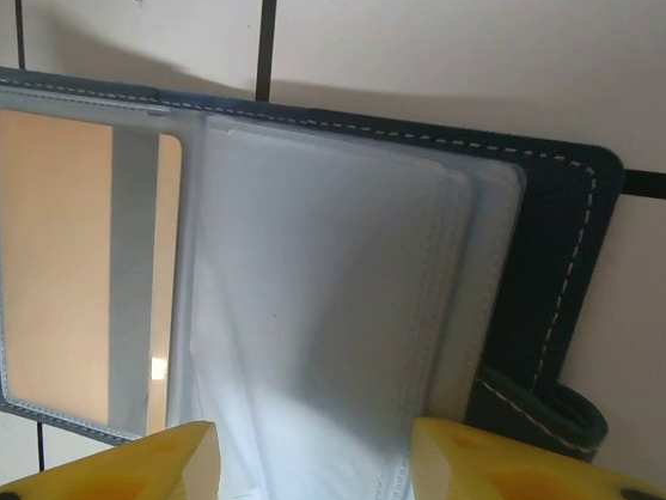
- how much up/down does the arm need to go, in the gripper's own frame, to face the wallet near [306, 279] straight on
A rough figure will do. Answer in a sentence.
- In the end effector frame, the vertical misalignment between the approach axis and the wallet near [306, 279] is 1 inch up.
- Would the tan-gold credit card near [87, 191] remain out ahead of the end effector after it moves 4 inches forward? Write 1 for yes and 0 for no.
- 0
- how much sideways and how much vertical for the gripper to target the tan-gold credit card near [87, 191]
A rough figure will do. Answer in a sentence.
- Pointing the fingers straight at the tan-gold credit card near [87, 191] calls for a shift of 2 inches left and 1 inch up.
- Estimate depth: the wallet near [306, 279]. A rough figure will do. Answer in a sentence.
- Measured from the camera, the wallet near [306, 279] is 4 inches away.
